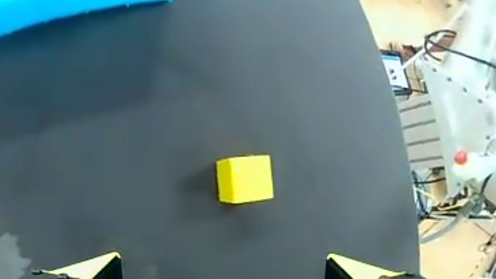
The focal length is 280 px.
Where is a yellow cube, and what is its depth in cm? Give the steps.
Position in the image: (244, 177)
Edges: (242, 158), (246, 203)
Span in the image = √((246 - 242)² + (203 - 158)²) = 45 px
Physical span ≈ 3.0 cm
Depth = focal length × physical span / span in the image = 280 × 3.0 / 45 = 18.7 cm
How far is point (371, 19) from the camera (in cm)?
147.1
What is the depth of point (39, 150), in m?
0.168
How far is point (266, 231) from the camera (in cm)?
21.8
